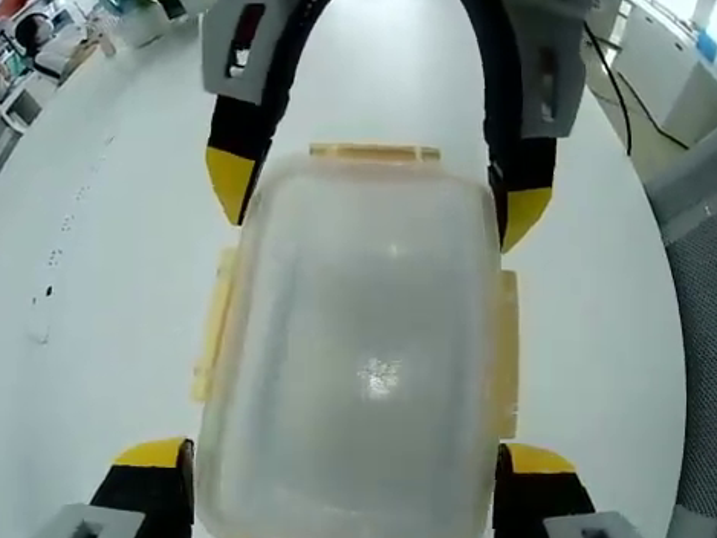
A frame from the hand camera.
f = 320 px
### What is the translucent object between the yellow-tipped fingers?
A plastic container

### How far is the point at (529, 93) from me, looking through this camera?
8.3cm

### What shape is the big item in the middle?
Rectangular with rounded corners

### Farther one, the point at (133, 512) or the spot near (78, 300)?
the spot near (78, 300)

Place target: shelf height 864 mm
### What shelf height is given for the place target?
The given shelf height is 864 mm.

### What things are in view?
Plastic container, gripper fingers, white table, cable, grey mesh fabric

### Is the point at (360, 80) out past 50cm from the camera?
nope

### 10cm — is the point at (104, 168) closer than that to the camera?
nope

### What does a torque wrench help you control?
It helps you control how tightly a bolt or nut is turned.

